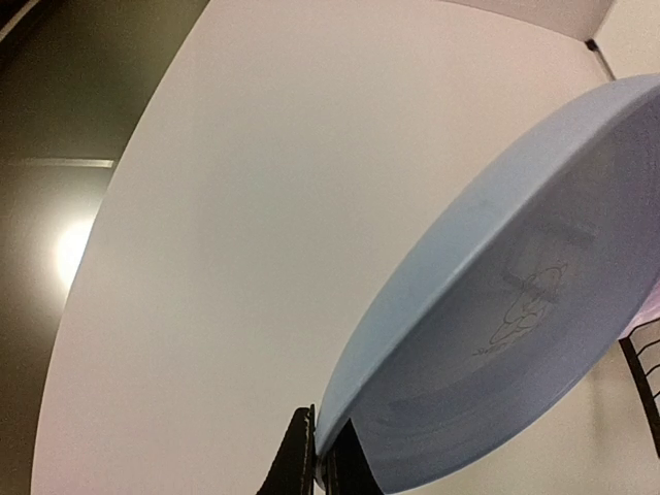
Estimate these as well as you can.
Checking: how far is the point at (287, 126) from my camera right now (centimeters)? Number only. 49.2
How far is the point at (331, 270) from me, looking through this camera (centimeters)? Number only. 40.7
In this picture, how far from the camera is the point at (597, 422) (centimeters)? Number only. 31.2
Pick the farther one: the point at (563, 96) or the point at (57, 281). point at (563, 96)
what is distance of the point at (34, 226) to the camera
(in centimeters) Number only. 48.4
